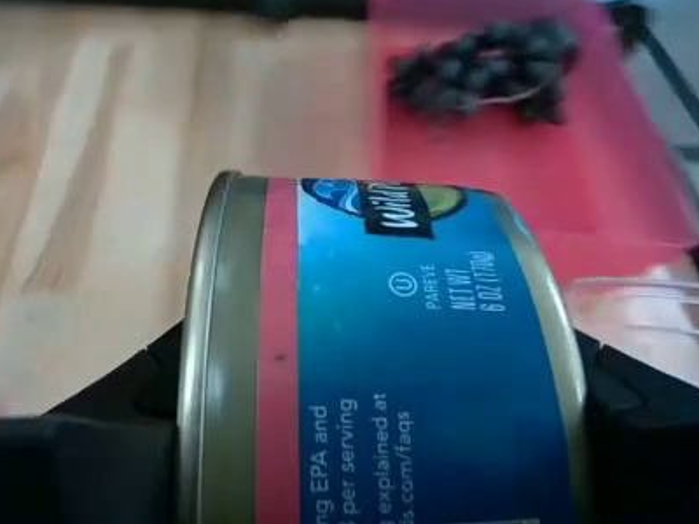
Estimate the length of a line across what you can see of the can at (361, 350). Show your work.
Actual size: about 4.2 cm
Opposite edges: (184, 350), (577, 350)
Size in the image = 577 - 184 = 393 px
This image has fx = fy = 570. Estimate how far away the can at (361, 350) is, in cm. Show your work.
Depth = focal length * actual size / size in the image = 570 * 4.2 / 393 = 6.1 cm
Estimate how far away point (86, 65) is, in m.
0.454
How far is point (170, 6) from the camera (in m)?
0.507
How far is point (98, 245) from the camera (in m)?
0.355
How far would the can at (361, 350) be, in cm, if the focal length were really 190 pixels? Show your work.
Depth = focal length * actual size / size in the image = 190 * 4.2 / 393 = 2.0 cm
